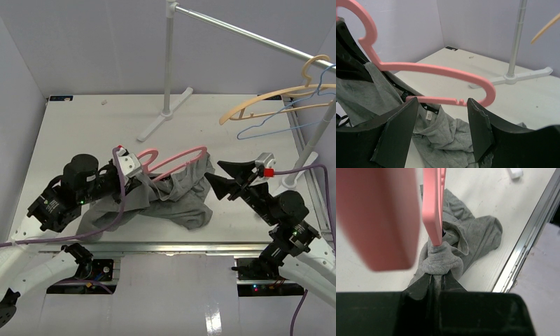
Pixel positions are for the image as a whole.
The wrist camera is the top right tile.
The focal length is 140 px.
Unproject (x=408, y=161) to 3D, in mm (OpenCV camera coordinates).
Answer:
(-119, 224, 402)

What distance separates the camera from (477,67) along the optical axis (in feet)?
2.428

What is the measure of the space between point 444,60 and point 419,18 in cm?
29.8

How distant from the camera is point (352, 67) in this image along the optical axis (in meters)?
0.258

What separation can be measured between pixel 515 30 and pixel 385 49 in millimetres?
663

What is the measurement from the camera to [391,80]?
0.279 meters

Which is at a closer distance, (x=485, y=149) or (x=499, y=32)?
(x=485, y=149)

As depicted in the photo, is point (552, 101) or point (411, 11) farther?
point (411, 11)

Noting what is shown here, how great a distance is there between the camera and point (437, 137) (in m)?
0.341

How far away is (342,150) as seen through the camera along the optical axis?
0.048 m

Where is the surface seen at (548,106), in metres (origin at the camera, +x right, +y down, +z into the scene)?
(0.356, 0.072, 0.478)

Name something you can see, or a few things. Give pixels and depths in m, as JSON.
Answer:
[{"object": "t-shirt", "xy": [448, 136], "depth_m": 0.344}]

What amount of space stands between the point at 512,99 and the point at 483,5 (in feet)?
1.592

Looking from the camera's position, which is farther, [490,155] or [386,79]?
[386,79]

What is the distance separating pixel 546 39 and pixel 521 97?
0.891ft

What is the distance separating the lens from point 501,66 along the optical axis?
71.7 cm

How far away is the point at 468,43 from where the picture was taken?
0.883 m

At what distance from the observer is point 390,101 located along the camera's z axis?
0.279 metres
